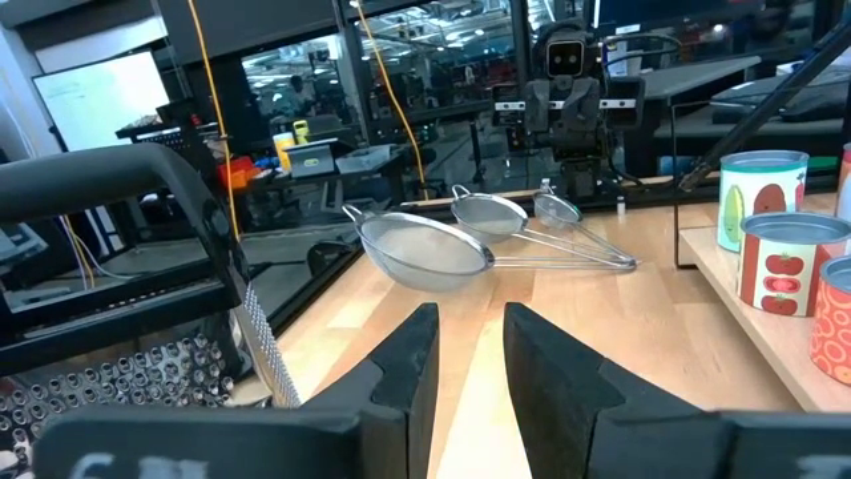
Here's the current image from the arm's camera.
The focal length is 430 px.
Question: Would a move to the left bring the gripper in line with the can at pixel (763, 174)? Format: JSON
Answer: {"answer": false}

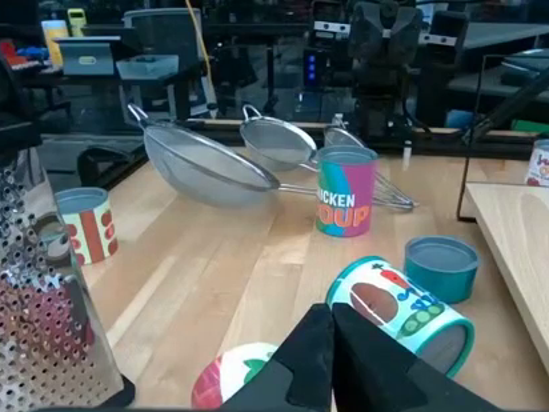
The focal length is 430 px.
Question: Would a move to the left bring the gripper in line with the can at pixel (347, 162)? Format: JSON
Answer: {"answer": false}

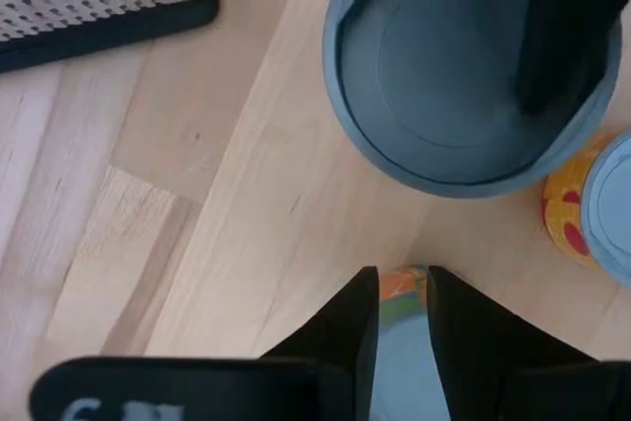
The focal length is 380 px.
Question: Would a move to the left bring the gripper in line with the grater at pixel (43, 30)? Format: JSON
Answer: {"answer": true}

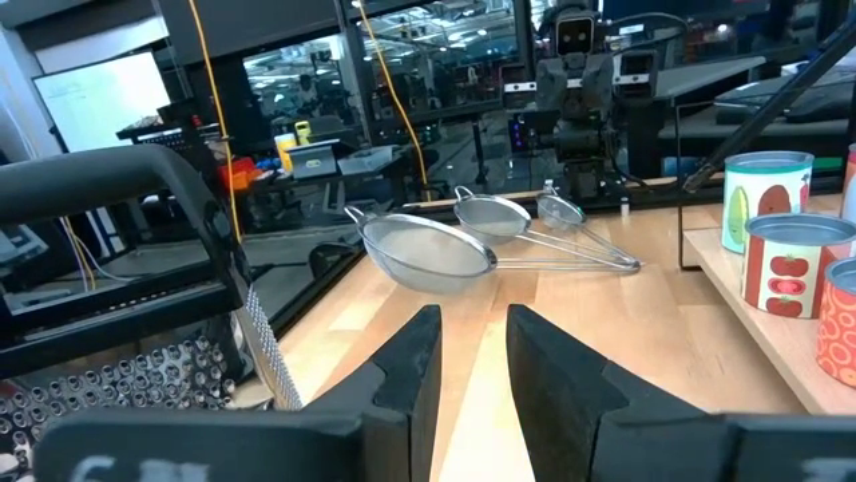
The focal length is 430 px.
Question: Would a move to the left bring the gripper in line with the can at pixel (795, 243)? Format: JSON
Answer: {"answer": false}

